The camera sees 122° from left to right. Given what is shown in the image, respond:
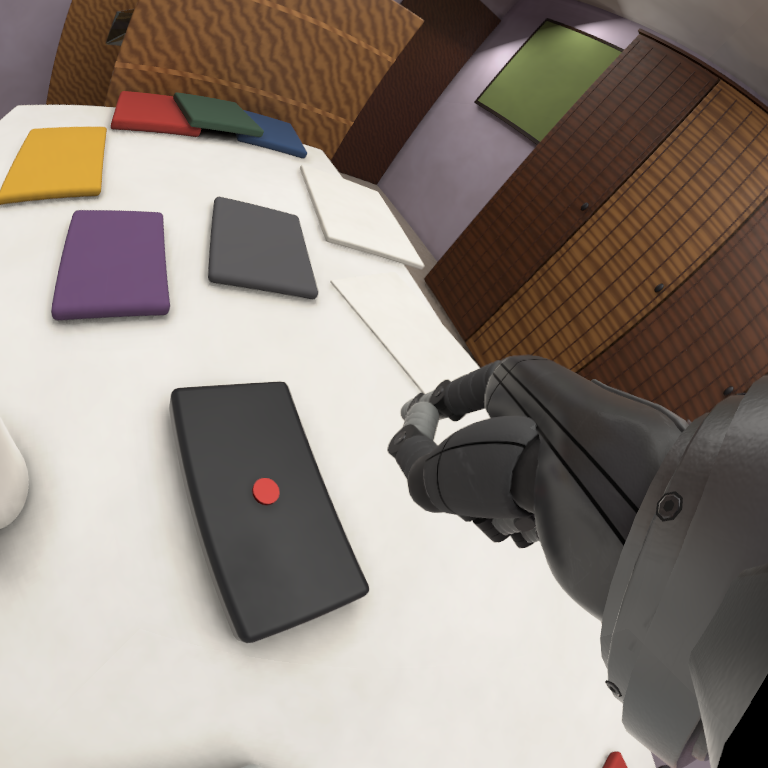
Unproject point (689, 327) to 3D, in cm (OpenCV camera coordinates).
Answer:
(140.0, -25.9, 123.0)

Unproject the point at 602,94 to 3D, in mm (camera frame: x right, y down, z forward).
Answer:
(1229, -1628, 1304)

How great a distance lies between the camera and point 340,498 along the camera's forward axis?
34.8 centimetres

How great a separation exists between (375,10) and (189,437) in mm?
1256

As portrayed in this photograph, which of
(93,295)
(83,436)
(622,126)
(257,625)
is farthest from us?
(622,126)

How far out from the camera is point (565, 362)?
1746 millimetres

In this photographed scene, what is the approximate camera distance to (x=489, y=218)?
2.014 metres

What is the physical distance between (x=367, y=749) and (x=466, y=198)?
306.2 cm

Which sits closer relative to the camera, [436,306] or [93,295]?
[93,295]

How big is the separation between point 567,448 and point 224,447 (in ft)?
0.902

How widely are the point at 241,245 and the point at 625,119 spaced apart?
6.825ft

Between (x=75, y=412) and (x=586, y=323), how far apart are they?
1947 mm

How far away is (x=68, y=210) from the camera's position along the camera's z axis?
13.12 inches

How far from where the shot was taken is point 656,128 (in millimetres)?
1143

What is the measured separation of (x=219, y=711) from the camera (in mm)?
171

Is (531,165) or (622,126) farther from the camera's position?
(531,165)

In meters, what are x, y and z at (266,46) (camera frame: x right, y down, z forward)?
(-0.340, -0.978, 0.683)

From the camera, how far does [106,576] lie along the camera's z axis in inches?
7.41

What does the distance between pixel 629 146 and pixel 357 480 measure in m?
2.078

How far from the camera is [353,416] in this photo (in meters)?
0.421

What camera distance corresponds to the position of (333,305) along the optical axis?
1.717ft

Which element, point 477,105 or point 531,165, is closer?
point 531,165

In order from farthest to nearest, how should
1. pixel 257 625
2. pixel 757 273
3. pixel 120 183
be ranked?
pixel 757 273
pixel 120 183
pixel 257 625
